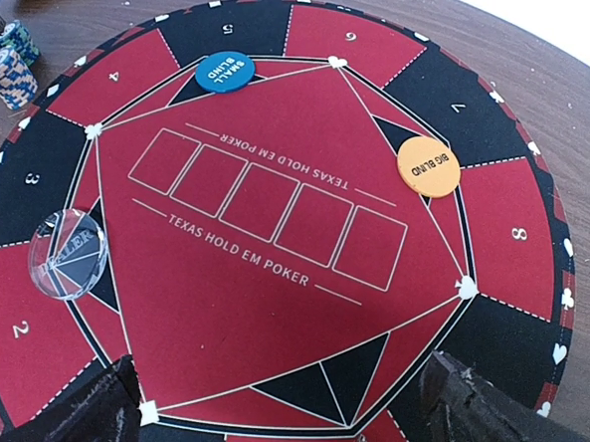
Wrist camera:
The blue button, left of the hand or right of it?
Answer:
left
Along the approach direction, how far is the blue button past the fingertips (centimetres)?
Answer:
I'd say 21.5 cm.
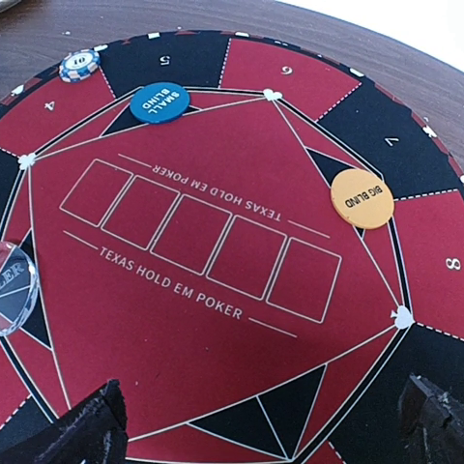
The blue button, left of the hand or right of it?
Answer:
left
Along the approach direction, how far is the blue button past the fingertips (centimetres)?
Answer:
I'd say 19.6 cm.
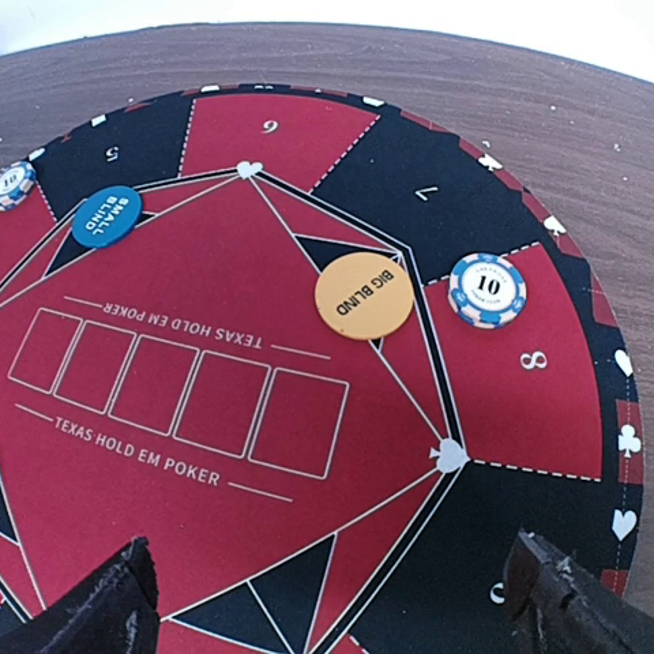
The smooth blue button, left of the hand or right of it?
Answer:
left
Along the approach direction, how far is the smooth blue button past the fingertips (centimetres)?
Answer:
I'd say 20.3 cm.
